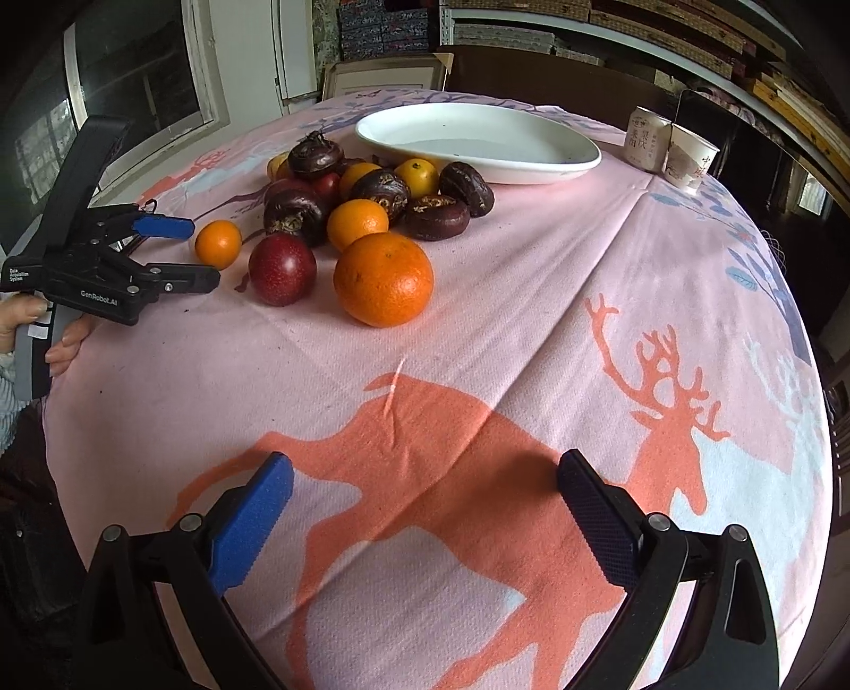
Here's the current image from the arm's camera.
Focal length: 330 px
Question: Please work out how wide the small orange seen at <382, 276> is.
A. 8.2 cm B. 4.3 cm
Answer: B

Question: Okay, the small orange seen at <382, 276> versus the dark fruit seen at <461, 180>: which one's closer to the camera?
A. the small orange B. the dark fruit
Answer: A

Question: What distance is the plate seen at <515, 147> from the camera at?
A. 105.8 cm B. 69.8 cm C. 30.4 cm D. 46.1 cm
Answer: C

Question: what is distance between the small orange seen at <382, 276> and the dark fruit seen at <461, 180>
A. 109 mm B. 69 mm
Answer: A

